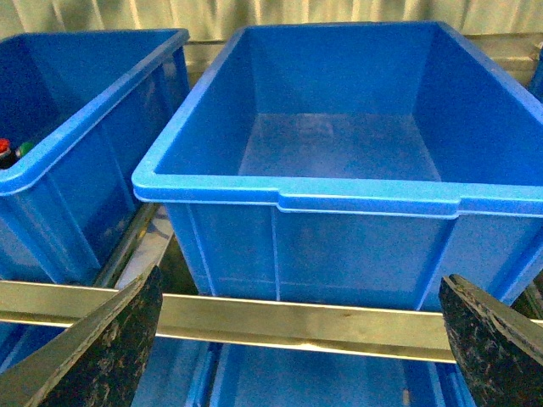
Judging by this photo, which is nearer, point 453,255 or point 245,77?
point 453,255

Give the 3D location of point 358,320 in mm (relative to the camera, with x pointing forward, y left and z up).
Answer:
(323, -84, -108)

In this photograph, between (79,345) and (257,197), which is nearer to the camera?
(79,345)

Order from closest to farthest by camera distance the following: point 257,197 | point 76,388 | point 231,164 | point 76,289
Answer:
point 76,388
point 257,197
point 76,289
point 231,164

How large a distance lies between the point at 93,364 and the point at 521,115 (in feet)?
1.310

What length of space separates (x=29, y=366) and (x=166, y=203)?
20.6 cm

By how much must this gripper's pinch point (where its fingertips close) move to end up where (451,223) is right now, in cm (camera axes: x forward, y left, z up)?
(14.4, -12.4, 1.1)

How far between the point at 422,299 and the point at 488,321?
0.860 ft

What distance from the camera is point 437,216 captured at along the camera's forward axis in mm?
222

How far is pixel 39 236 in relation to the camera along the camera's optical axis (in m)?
0.327

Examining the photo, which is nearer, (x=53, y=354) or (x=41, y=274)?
(x=53, y=354)

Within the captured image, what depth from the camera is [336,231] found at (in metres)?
0.262

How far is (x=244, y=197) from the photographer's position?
0.243 metres

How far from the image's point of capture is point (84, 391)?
66 millimetres

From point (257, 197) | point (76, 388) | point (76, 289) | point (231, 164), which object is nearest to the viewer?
point (76, 388)

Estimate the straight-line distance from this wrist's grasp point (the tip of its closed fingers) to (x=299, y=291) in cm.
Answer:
24.5

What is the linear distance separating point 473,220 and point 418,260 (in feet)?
0.182

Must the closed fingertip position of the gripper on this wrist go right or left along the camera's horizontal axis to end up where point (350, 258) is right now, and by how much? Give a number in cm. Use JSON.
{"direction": "right", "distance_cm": 6.0}

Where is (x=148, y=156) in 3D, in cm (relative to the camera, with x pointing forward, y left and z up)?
(28.1, 10.2, 4.2)

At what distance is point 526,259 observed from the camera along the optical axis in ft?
0.855

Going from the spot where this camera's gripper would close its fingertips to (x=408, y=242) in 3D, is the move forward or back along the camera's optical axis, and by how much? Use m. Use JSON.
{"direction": "forward", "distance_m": 0.161}

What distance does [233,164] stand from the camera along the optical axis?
0.534m

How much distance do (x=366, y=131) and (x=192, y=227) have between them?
1.519ft

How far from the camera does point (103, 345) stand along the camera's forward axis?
0.232 ft

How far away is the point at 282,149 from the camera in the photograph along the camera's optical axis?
0.603m

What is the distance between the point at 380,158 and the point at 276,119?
0.241 metres

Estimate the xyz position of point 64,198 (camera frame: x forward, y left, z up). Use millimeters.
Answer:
(337, 207, 8)
